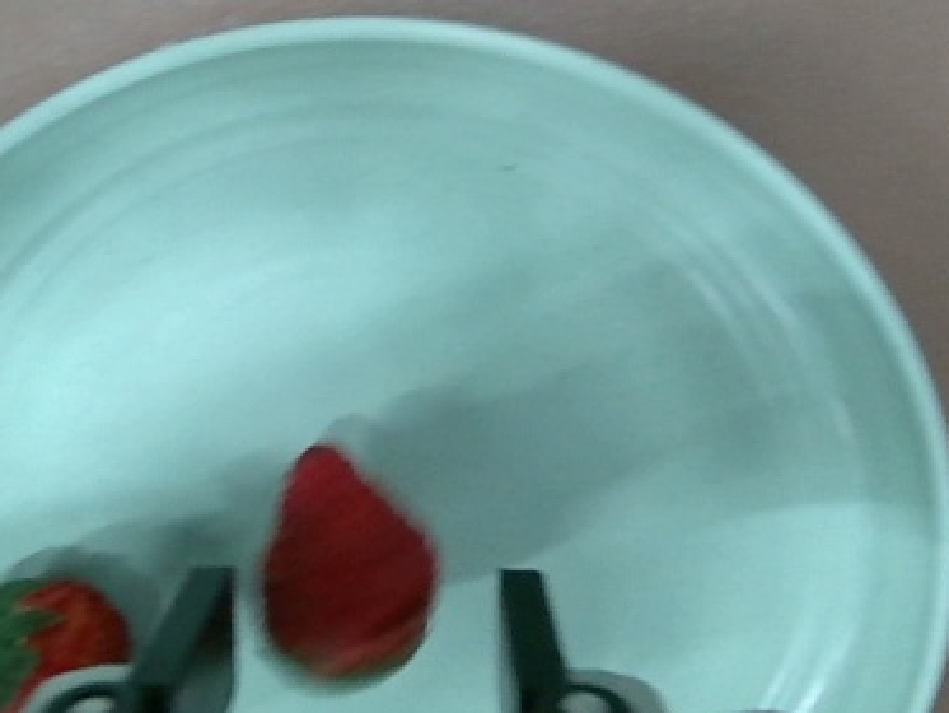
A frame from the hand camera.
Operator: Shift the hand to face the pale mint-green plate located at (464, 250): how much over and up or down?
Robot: Lining up the fingers on the pale mint-green plate means moving them 2 cm right and 6 cm up.
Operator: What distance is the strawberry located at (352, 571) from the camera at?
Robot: The z-distance from the camera to the strawberry located at (352, 571) is 15 cm.
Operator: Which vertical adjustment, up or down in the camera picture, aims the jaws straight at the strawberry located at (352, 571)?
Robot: Going by the hand-eye camera, the hand must shift toward the strawberry located at (352, 571) up.
